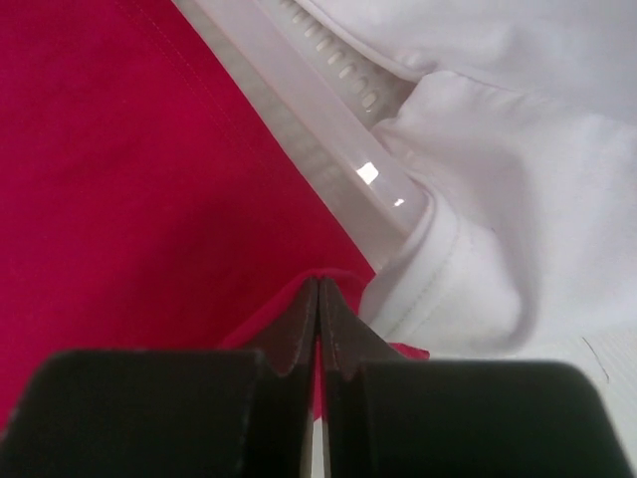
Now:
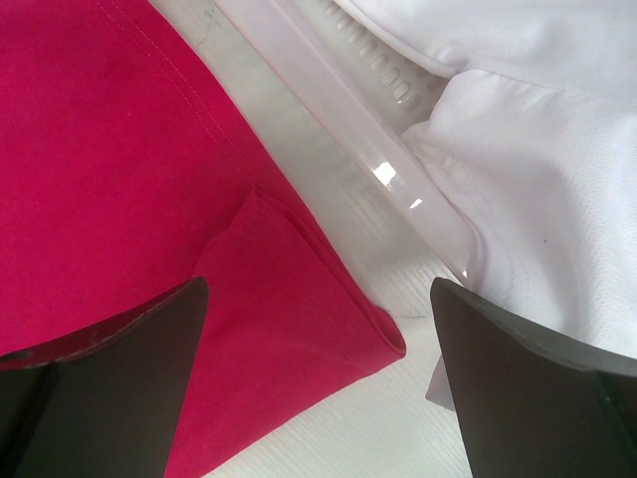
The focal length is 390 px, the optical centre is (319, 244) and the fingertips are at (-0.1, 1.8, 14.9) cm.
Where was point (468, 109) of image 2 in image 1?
[440, 108]
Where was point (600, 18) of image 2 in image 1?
[558, 28]
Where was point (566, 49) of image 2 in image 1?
[526, 56]
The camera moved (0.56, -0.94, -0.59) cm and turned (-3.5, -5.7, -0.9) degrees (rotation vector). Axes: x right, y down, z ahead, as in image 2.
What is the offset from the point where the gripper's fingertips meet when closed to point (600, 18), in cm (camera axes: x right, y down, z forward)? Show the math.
In image 1: (558, 28)
Lens distortion: small
Corrected for the turn = (558, 28) rotated by (3.5, 5.7, 0.9) degrees = (630, -17)
Parallax in y = -17 - 18 = -35 px
Pixels from centre = -17 - 244 = -261 px
Depth = (focal length · move down - pixels from centre · move ahead) / parallax = (390 · (-0.94) - (-261) · (-0.59)) / (-35) = (-366.6 - 153.99) / (-35) = -520.59 / (-35) = 14.9 cm
Right of the camera ≈ 10.9 cm
Down from the camera ≈ -8.7 cm
Offset = (right, down, depth) - fingertips = (10.9, -8.7, 14.9) - (-0.1, 1.8, 14.9) = (11.0, -10.5, 0.0) cm
Between the fingers? no
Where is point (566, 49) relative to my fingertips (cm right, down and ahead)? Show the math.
In image 1: (526, 56)
Lens distortion: small
Corrected for the turn = (526, 56) rotated by (3.5, 5.7, 0.9) degrees = (590, 17)
Parallax in y = 17 - 49 = -32 px
Pixels from centre = 17 - 244 = -227 px
Depth = (focal length · move down - pixels from centre · move ahead) / parallax = (390 · (-0.94) - (-227) · (-0.59)) / (-32) = (-366.6 - 133.93) / (-32) = -500.53 / (-32) = 15.6 cm
Right of the camera ≈ 10.0 cm
Down from the camera ≈ -7.9 cm
Offset = (right, down, depth) - fingertips = (10.0, -7.9, 15.6) - (-0.1, 1.8, 14.9) = (10.1, -9.7, 0.7) cm
Between the fingers? no
